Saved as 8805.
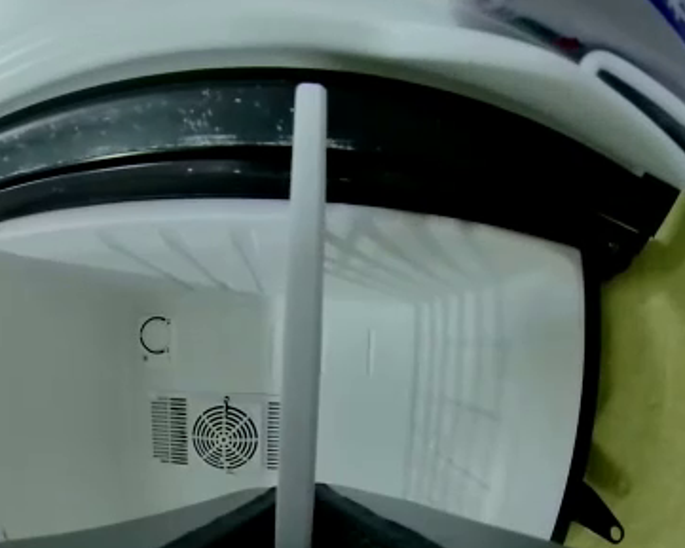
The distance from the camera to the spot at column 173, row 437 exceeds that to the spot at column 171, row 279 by 1.4 inches.
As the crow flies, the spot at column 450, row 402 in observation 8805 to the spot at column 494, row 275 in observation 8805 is 5.8 inches.
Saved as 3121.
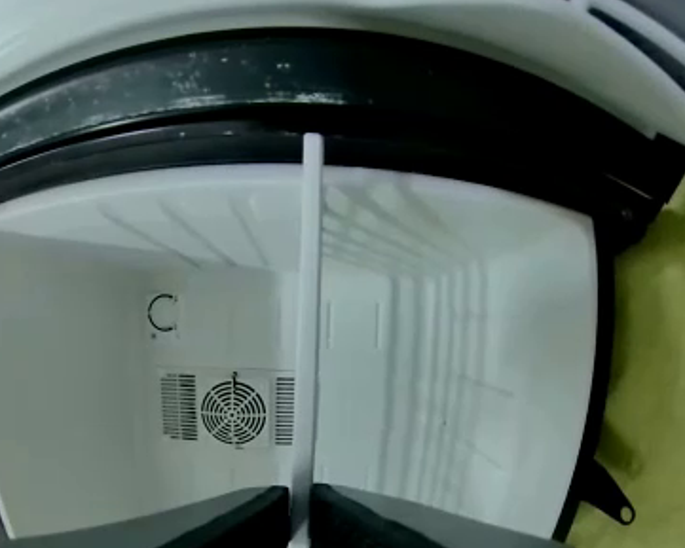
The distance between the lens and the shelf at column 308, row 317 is 4.0 inches.
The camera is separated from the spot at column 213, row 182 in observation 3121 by 5.3 inches.
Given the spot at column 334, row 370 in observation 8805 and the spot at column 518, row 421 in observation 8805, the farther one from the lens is the spot at column 334, row 370 in observation 8805.
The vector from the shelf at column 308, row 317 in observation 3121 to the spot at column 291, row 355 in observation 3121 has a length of 9.5 inches.
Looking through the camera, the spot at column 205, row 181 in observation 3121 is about 5.3 inches away.
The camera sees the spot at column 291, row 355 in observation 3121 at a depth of 12.7 inches.
